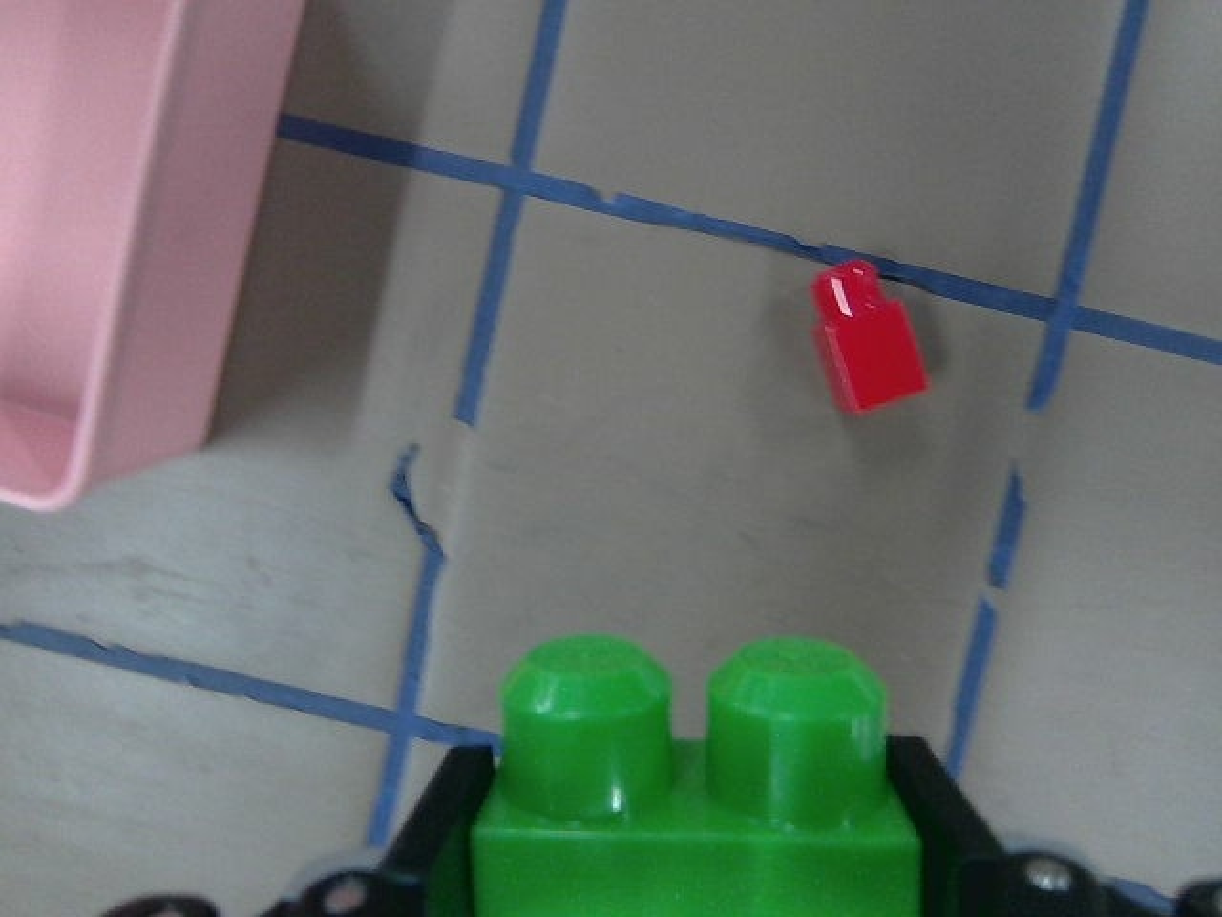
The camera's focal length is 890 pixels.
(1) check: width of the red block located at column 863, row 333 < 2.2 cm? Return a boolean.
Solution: false
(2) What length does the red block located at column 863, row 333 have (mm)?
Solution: I'd put the red block located at column 863, row 333 at 58 mm.
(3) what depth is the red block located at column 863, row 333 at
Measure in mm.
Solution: 356 mm from the camera.
